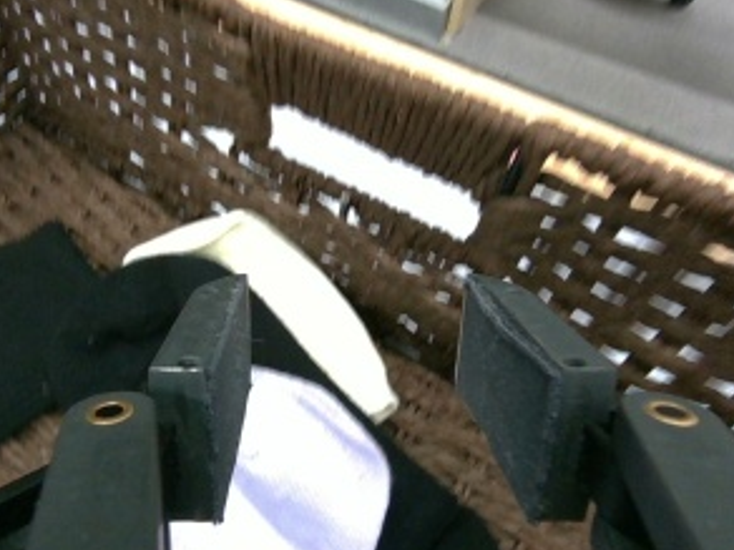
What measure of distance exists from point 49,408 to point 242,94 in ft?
0.43

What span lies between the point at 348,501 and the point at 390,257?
0.08 meters

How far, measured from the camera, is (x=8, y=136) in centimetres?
25.2

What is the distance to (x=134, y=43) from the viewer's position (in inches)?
7.43

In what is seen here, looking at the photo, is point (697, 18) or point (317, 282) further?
point (697, 18)

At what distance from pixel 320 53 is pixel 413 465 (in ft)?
0.40

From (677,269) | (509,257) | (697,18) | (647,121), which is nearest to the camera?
(677,269)

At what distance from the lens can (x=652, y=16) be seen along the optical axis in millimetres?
1471

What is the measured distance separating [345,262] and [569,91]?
4.057 ft

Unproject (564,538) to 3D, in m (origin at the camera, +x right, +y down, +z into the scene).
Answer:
(0.065, 0.088, 0.187)

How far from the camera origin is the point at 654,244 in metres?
0.14

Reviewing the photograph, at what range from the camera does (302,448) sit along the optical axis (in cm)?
15.0

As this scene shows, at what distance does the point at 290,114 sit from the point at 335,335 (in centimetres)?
7.7

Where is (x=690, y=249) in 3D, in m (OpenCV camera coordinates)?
(0.076, -0.006, 0.138)

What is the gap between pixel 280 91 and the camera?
0.552 ft

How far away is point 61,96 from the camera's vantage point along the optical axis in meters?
0.24

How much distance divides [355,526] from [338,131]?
0.371 ft

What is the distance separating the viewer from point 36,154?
0.25 meters

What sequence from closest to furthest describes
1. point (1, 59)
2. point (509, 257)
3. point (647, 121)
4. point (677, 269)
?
point (677, 269)
point (509, 257)
point (1, 59)
point (647, 121)

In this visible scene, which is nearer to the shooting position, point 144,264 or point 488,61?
point 144,264

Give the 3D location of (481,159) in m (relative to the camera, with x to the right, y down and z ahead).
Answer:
(0.030, -0.031, 0.149)

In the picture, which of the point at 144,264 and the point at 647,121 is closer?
the point at 144,264

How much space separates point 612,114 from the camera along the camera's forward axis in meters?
1.25
